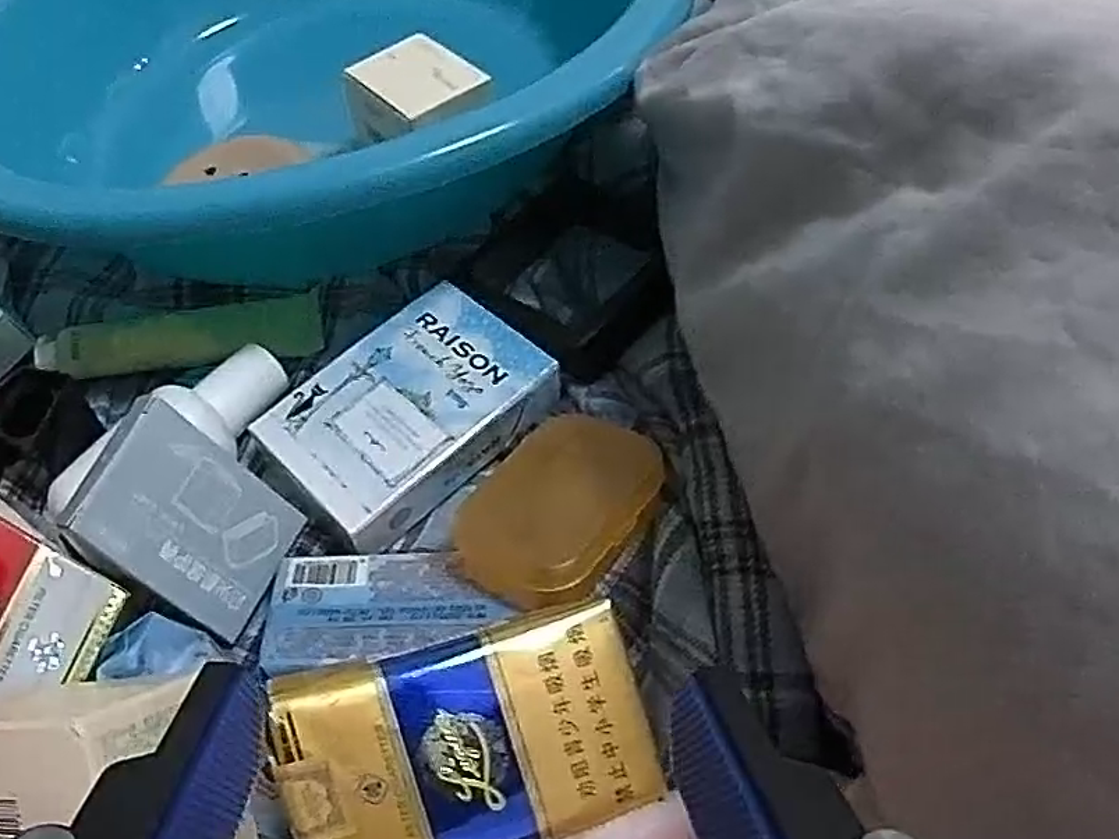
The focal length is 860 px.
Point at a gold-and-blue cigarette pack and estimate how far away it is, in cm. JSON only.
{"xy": [461, 757], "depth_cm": 18.7}
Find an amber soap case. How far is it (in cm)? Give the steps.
Position in the image: (559, 513)
Endpoints: (488, 594), (634, 429)
Span in pixels = √((634 - 488)² + (594 - 429)²) = 220 px
Physical span ≈ 6.4 cm
Distance = focal length · physical span / span in pixels = 860 · 6.4 / 220 = 25.0 cm
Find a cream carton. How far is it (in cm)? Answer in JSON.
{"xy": [43, 771], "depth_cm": 15.1}
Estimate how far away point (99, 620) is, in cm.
22.5
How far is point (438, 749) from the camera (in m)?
0.19
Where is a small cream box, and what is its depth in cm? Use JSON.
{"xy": [415, 84], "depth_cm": 32.5}
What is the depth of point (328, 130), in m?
0.39
